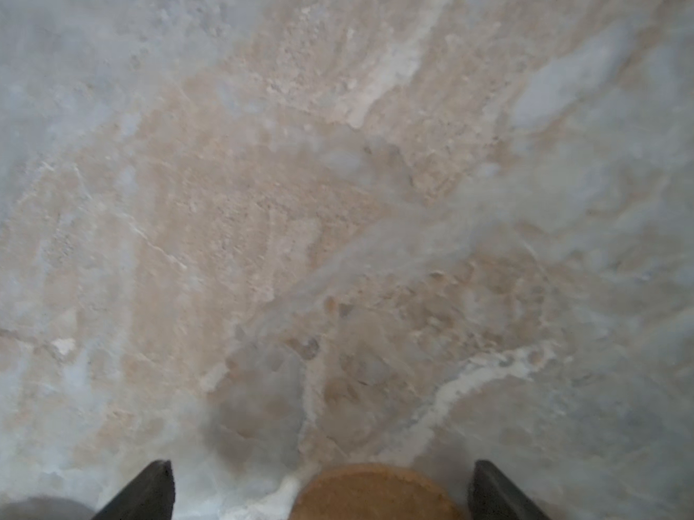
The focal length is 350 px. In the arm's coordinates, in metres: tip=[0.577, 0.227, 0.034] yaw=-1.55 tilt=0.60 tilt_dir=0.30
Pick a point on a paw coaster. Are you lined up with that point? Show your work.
Paw coaster: pixel (371, 509)
Spot straight below the gripper: (314, 466)
Gap right in the image ≈ 0.017 m
Gap up in the image ≈ -0.009 m
Image right, in the arm's axes = (cos(yaw), sin(yaw)) = (cos(-1.55), sin(-1.55)) = (0.021, -1.000)
Image up, in the arm's axes = (-sin(yaw), cos(yaw)) = (1.000, 0.021)
Move = gap right × image right + gap up × image up = 0.017 × (0.021, -1.000) + (-0.009) × (1.000, 0.021) = (-0.009, -0.017) m
Goal = tip + move = (0.577, 0.227) + (-0.009, -0.017) = (0.568, 0.210) m
Length of the move = √((-0.009)² + (-0.017)²) = 0.019 m
Lined up (within 0.02 m)? 0.019 < 0.02, so yes
